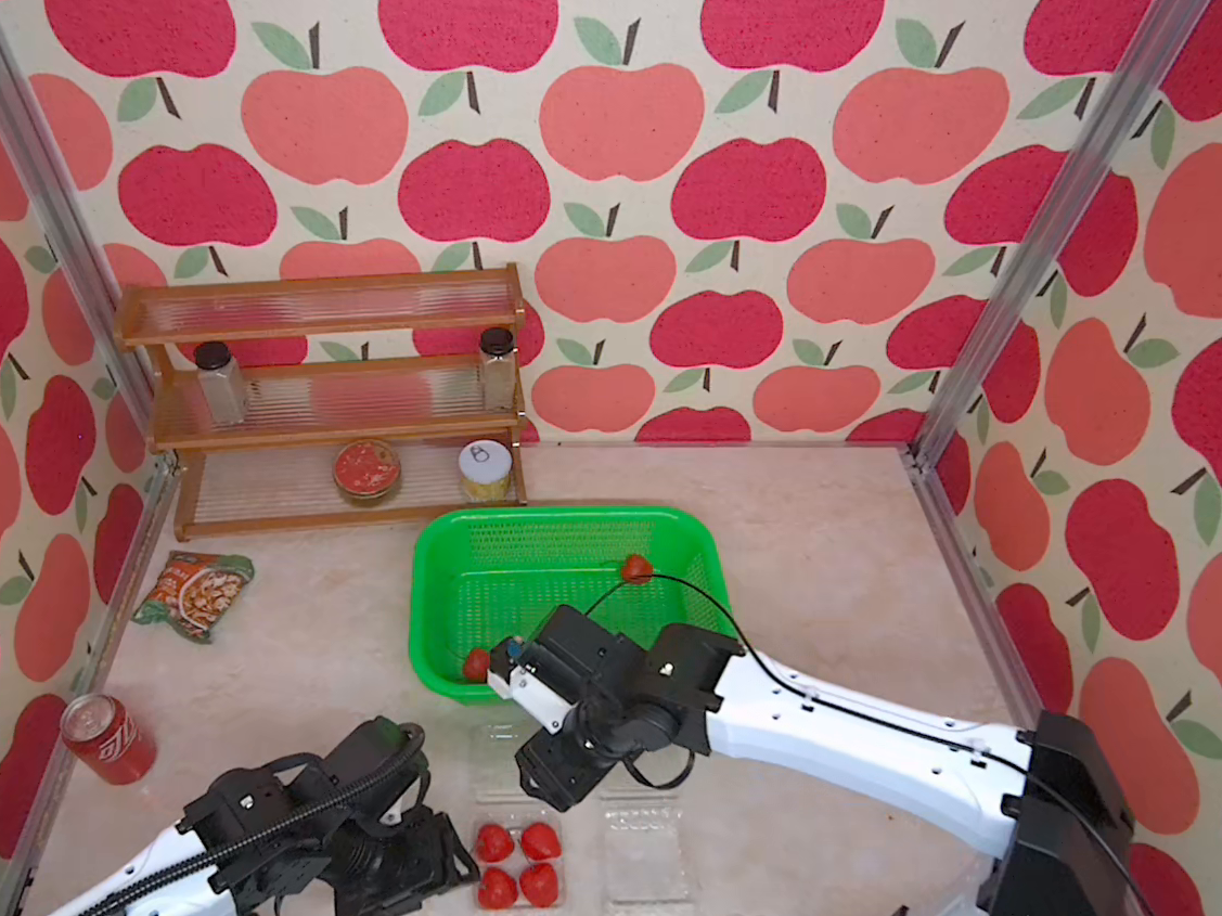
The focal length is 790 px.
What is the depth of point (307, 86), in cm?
87.5
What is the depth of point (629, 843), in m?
0.857
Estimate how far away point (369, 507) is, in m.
1.148
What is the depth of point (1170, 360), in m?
0.810
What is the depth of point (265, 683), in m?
0.985
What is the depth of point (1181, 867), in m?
0.804
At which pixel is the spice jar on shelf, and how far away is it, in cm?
(498, 357), 100.2 cm
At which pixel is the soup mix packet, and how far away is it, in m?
(195, 593), 1.040 m
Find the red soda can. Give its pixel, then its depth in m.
(99, 730), 0.819 m
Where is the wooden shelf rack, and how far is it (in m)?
(282, 403), 1.168 m
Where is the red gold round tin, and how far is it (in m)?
(367, 472), 1.138 m
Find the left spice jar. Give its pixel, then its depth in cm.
(216, 363), 98.6 cm
